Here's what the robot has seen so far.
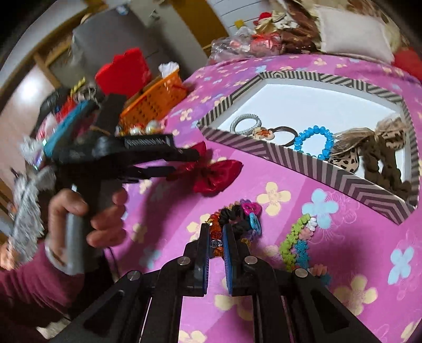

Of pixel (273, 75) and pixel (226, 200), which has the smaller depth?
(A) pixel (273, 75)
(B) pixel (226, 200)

(B)

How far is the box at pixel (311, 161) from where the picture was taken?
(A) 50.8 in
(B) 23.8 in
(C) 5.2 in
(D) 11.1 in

(C)

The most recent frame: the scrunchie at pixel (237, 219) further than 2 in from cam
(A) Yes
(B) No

(A)

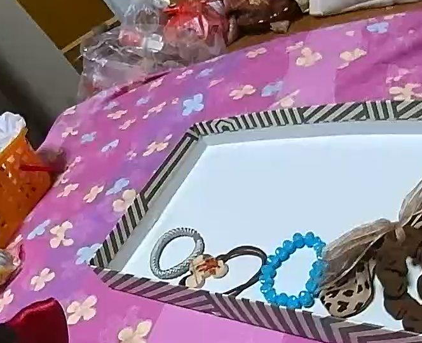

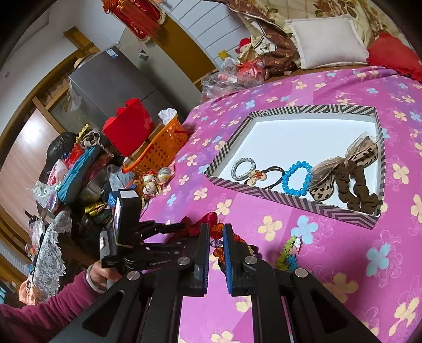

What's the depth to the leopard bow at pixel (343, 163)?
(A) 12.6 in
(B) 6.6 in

(B)

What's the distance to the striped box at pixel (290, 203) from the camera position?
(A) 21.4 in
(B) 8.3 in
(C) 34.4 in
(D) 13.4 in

(B)

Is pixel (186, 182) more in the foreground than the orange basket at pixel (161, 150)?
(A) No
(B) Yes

(B)

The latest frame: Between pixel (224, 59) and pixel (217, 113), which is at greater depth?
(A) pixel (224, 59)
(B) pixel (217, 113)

(A)

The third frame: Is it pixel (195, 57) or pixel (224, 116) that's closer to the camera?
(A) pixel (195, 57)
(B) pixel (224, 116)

(B)

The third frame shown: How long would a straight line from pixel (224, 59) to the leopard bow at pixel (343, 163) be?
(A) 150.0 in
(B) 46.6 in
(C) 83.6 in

(B)

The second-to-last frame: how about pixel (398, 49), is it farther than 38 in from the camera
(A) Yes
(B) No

(B)

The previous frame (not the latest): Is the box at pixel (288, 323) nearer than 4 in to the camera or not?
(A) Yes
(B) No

(B)

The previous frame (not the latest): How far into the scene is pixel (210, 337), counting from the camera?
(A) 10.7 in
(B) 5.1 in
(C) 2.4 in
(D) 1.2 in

(A)

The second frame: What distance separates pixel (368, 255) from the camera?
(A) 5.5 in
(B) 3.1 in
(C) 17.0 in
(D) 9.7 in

(D)

